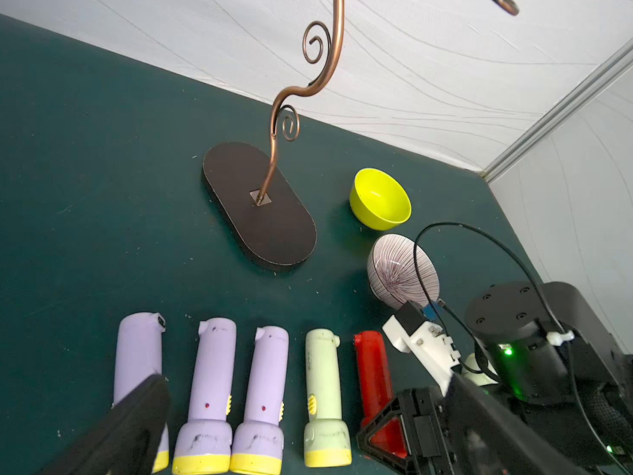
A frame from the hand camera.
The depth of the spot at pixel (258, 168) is 0.447 meters.
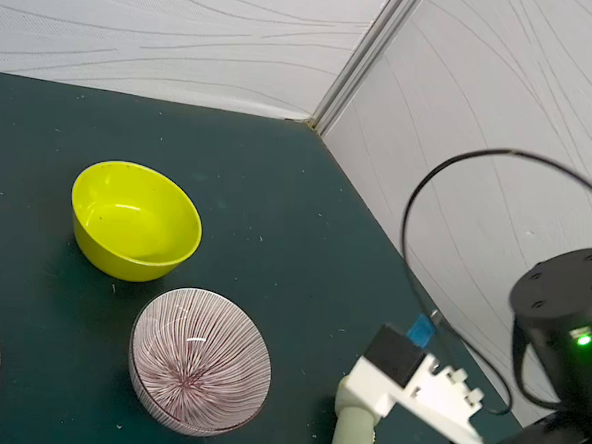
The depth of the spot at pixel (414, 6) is 0.775 meters.
